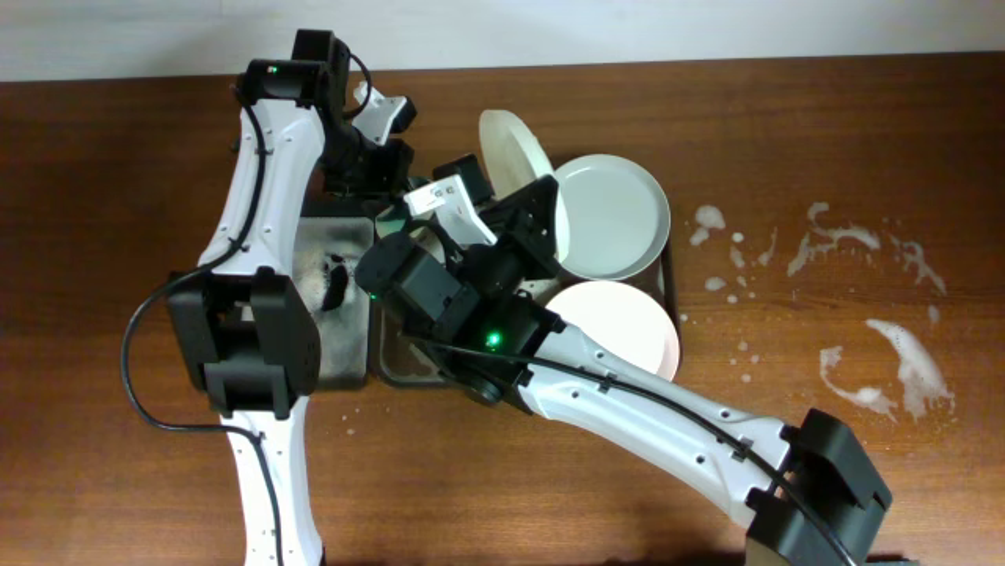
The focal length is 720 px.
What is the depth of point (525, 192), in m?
0.656
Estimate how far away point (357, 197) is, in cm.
82.2
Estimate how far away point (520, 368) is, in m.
0.516
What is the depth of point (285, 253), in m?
0.582
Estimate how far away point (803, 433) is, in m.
0.434
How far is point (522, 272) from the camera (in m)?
0.631
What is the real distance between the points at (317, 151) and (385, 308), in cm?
18.5
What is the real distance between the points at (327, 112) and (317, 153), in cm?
4.3
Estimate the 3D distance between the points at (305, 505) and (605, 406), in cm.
34.1
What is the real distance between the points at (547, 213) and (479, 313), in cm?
14.3
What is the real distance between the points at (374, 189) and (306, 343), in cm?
25.6
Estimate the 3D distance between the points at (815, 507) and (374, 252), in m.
0.367
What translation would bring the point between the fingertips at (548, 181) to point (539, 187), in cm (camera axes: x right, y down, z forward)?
-1.0, 0.8, -1.7
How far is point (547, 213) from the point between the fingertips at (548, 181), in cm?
3.7
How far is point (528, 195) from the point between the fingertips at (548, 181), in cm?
4.1
